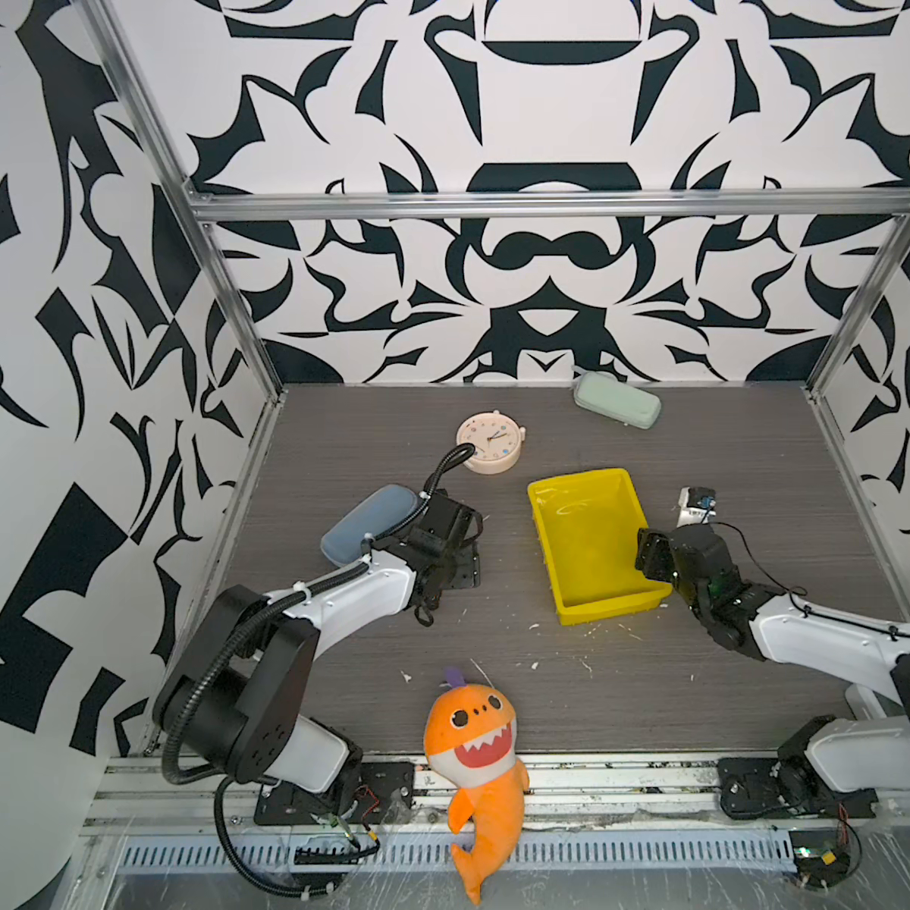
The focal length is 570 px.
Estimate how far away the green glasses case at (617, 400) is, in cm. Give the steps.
Actual size ≈ 18.8 cm
Edge pixels: (575, 383), (659, 417)
Apparent size = √((659 - 575)² + (417 - 383)²) = 91 px
Depth = focal length × actual size / apparent size = 570 × 18.8 / 91 = 117.8 cm
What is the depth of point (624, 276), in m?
1.091
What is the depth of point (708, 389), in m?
1.249
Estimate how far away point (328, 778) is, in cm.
63.4
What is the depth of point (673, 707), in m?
0.829
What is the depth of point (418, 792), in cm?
76.3
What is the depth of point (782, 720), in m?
0.812
